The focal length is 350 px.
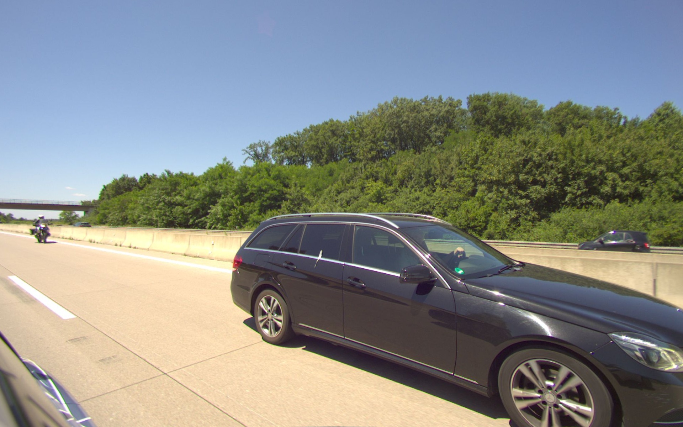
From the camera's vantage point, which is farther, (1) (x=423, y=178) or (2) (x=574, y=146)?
(1) (x=423, y=178)

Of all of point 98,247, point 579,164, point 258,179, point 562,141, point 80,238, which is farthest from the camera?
point 258,179

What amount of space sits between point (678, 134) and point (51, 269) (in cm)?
4372

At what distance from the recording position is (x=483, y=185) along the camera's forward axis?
3371 cm

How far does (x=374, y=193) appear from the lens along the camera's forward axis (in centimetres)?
3679

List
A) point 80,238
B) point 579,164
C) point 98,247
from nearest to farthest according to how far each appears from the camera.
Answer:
point 98,247 → point 80,238 → point 579,164

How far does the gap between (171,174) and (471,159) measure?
175ft

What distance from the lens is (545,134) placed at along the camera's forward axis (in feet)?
117

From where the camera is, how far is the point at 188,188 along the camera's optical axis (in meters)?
64.0

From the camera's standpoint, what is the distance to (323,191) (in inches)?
2091

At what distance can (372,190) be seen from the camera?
38.7m

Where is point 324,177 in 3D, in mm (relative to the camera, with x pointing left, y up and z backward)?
(1838, 5183, -54178)

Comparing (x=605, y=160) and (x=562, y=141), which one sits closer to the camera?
(x=605, y=160)

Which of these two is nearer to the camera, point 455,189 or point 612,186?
point 612,186

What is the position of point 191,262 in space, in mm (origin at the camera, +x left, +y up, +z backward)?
(4734, -1607, -11629)

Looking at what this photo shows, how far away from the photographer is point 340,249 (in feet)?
18.4

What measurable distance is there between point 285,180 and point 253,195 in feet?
20.0

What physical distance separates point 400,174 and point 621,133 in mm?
22019

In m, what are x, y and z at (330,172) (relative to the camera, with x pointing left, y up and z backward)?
(0.90, 5.99, -54.31)

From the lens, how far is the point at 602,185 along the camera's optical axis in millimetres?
27998

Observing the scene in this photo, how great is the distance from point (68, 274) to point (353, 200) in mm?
32318

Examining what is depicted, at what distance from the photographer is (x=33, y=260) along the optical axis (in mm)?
12922

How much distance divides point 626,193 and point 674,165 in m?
4.33
